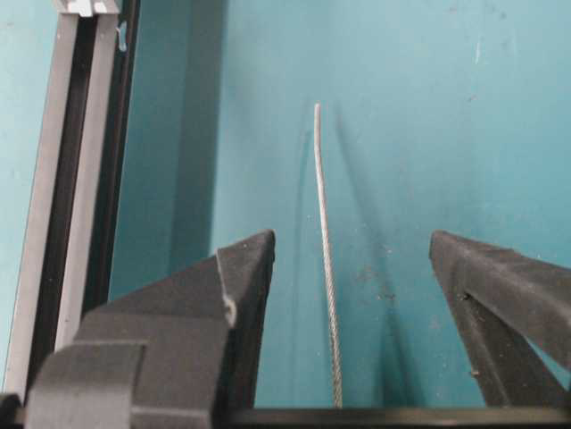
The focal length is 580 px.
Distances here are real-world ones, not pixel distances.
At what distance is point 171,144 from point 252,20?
5.8 cm

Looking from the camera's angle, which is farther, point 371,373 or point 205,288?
point 371,373

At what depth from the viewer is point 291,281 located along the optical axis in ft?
0.641

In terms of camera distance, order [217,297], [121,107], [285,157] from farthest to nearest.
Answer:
[285,157], [121,107], [217,297]

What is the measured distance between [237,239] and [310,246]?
25 millimetres

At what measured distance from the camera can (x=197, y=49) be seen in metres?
0.220

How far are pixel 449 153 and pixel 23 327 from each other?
14.8 cm

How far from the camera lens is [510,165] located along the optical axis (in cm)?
20.4

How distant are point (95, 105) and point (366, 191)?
9.3 centimetres

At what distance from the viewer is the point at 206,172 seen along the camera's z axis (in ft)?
0.678

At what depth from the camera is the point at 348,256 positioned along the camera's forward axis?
0.647ft

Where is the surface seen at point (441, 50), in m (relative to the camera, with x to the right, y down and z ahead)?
(0.059, -0.064, 0.216)

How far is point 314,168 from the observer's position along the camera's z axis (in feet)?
0.676

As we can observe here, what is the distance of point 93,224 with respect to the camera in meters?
0.165

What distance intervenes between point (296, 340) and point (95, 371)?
12.4 centimetres

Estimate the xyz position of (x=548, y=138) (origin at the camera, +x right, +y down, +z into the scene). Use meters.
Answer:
(0.095, -0.030, 0.206)

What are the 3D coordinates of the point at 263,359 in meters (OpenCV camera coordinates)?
(-0.006, 0.044, 0.189)

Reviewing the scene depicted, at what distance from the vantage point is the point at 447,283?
14.9 centimetres

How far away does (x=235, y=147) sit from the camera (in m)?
0.209

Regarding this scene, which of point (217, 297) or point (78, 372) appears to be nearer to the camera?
point (78, 372)

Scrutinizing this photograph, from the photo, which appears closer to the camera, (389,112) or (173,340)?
(173,340)

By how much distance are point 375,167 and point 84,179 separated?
3.85 inches

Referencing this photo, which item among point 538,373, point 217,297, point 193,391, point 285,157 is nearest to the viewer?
point 193,391
